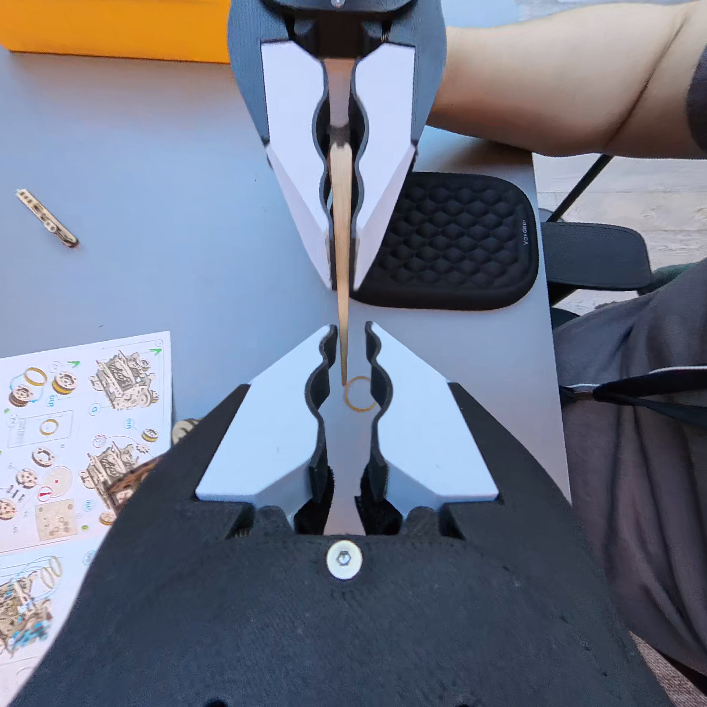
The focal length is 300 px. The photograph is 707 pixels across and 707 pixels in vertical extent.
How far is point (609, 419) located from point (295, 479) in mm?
288

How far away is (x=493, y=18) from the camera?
13.00 inches

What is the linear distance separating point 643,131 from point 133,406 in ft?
1.547

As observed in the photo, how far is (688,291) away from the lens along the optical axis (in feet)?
0.746

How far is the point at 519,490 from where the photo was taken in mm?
64

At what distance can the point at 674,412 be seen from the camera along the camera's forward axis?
0.191 m

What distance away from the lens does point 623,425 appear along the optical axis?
236mm

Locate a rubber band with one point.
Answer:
(359, 394)

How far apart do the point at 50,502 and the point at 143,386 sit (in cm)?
10.2

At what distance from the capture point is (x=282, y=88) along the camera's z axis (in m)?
0.122

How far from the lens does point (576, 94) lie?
23.2 cm

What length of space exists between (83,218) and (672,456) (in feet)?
1.701

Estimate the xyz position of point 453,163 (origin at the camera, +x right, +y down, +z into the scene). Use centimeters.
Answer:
(9.8, -18.7, 29.1)

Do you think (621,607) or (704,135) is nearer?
(704,135)

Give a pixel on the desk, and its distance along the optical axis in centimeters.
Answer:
(172, 191), 28.3 centimeters

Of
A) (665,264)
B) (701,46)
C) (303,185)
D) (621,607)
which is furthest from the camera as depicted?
(665,264)

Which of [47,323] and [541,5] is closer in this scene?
[47,323]

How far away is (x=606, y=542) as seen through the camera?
23.8 centimetres

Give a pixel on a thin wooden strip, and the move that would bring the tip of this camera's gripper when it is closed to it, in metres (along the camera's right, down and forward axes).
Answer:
[341, 245], offset (-0.004, -0.032, -0.027)

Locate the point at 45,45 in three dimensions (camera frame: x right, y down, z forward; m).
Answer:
(-0.320, -0.320, 0.308)
